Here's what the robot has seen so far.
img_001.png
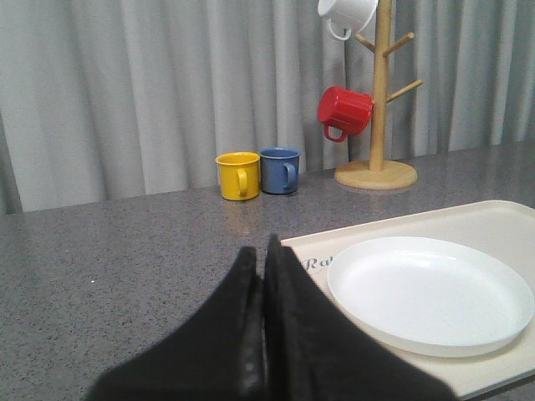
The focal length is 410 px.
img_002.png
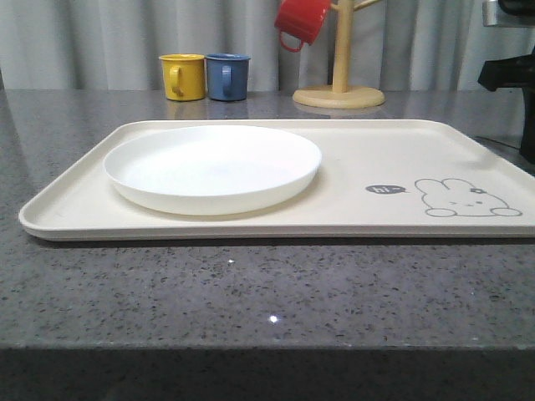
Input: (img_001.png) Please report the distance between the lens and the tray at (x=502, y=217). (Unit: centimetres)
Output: About 57.6 cm.
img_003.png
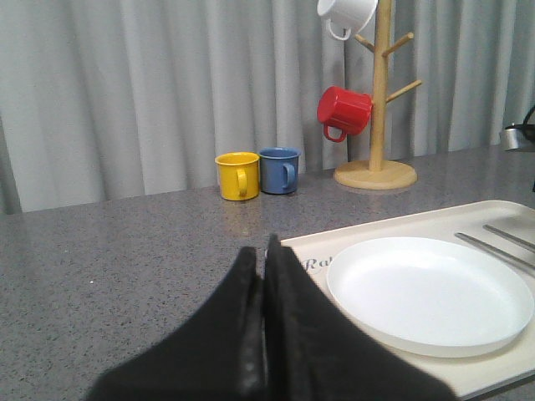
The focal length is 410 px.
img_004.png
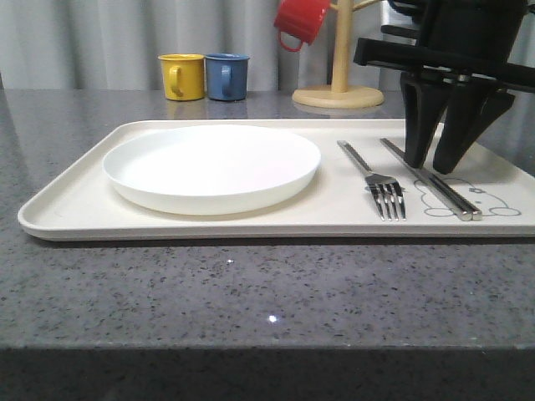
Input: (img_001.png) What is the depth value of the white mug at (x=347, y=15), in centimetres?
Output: About 64.3 cm.
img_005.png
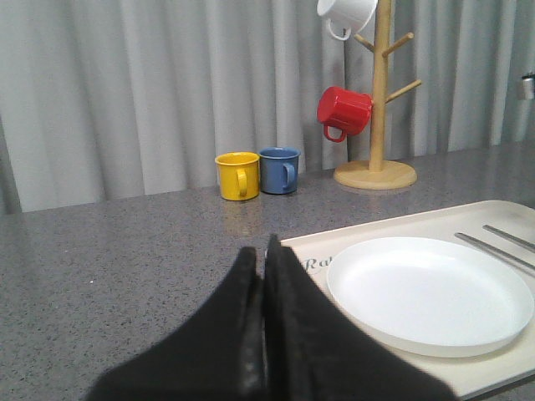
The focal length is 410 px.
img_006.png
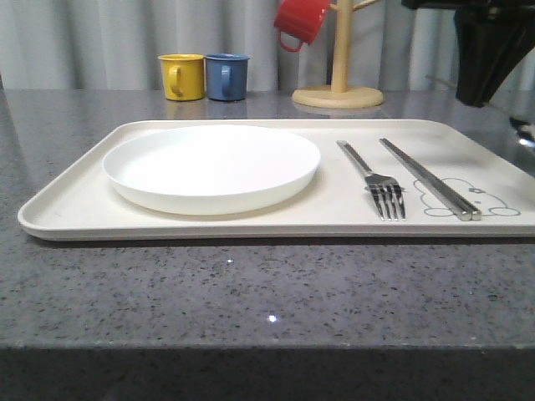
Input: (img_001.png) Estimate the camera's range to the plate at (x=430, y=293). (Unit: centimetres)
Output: About 41.2 cm.
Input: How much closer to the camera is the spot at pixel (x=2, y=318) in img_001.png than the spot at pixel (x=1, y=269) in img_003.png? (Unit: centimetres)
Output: 10.0 cm.
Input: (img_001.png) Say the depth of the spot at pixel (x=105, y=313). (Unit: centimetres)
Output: About 41.6 cm.
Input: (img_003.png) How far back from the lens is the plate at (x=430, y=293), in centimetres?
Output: About 41.2 cm.
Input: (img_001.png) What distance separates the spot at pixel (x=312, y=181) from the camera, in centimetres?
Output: About 78.4 cm.
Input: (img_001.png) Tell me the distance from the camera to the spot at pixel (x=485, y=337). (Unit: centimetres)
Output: About 34.6 cm.
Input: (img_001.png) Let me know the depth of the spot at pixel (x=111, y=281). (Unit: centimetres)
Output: About 47.6 cm.
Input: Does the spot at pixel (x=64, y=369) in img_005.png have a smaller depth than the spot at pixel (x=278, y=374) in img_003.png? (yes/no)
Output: No.
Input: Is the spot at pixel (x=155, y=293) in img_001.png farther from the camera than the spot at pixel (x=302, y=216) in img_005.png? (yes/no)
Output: No.
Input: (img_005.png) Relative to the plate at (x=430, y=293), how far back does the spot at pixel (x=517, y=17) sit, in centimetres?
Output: About 47.1 cm.
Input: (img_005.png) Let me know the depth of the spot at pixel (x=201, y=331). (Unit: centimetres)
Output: About 7.3 cm.
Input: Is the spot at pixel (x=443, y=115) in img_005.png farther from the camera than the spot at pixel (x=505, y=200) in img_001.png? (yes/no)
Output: Yes.
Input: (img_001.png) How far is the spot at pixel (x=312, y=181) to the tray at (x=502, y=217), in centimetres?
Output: About 32.3 cm.
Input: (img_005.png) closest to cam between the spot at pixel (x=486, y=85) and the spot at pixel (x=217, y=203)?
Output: The spot at pixel (x=217, y=203).
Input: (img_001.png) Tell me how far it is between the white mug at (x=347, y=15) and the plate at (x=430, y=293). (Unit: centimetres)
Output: About 43.8 cm.
